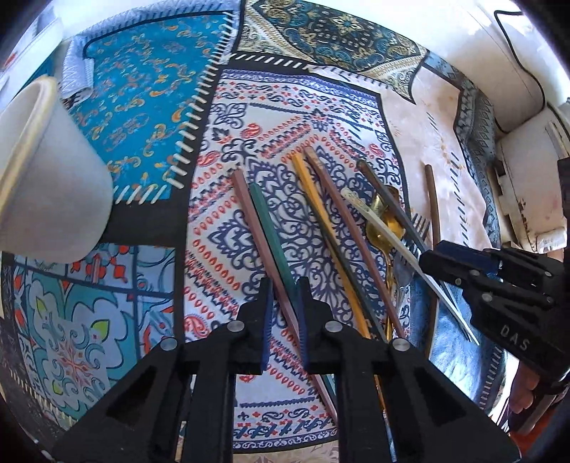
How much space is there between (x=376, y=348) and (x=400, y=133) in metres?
0.208

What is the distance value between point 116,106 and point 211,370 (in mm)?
213

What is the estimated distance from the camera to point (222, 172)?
0.136m

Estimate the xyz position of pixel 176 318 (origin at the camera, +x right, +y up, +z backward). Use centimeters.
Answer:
(-6.4, -5.2, -11.0)

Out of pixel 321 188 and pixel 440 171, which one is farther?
pixel 440 171

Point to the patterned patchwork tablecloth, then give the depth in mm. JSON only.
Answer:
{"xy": [150, 107], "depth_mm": 135}

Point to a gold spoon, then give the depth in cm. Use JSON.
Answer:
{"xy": [386, 218], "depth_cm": 14.9}

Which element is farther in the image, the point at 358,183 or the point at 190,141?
the point at 358,183

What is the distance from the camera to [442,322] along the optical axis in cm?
15.2

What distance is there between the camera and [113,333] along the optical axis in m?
0.095

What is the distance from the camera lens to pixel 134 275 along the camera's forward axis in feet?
0.355

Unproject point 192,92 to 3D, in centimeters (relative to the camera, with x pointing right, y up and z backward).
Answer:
(-7.9, 11.6, -14.7)

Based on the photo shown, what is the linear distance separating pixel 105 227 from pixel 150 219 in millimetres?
36

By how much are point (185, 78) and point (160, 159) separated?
0.092m

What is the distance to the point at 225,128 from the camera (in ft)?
0.478

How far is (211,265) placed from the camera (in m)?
0.122

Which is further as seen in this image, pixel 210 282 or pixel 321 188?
pixel 321 188

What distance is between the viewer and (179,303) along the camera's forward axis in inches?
4.42

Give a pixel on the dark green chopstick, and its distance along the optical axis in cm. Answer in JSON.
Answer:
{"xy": [273, 235], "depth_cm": 13.4}

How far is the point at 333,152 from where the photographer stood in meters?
0.163
